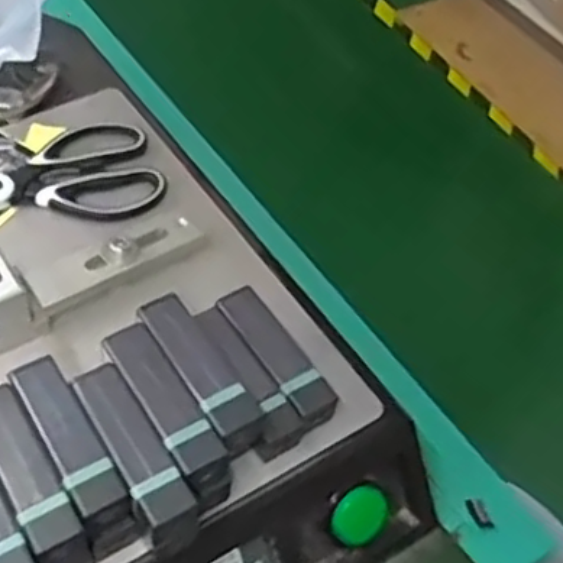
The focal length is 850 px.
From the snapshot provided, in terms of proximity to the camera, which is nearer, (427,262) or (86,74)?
(86,74)

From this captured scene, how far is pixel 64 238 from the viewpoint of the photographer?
0.544 meters

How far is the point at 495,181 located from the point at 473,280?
278 mm

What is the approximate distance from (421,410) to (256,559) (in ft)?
0.593

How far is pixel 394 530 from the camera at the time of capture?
0.521 m

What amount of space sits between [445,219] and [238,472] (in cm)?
173.7

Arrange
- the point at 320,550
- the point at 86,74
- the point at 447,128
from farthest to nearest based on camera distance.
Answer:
the point at 447,128
the point at 86,74
the point at 320,550

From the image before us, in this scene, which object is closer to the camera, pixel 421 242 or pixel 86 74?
pixel 86 74

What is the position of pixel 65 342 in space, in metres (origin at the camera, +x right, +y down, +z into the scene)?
(-0.132, 0.037, 0.509)

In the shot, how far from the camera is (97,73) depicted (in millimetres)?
656

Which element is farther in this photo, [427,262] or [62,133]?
[427,262]

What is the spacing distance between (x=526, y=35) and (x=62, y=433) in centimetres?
168.3

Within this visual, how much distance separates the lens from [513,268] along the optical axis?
202.2 cm

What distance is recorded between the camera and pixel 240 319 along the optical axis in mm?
498

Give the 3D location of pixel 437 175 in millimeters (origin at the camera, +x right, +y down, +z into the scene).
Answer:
(368, -252, 2079)

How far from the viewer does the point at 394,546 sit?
0.524 m

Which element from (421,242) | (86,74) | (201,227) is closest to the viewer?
(201,227)

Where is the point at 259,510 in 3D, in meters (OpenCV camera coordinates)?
(-0.012, 0.125, 0.464)

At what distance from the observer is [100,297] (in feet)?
1.720

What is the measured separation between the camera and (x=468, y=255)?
2.104m

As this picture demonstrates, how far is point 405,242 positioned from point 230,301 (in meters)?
1.789

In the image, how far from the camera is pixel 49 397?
0.419 metres

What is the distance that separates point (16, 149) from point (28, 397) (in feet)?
0.776
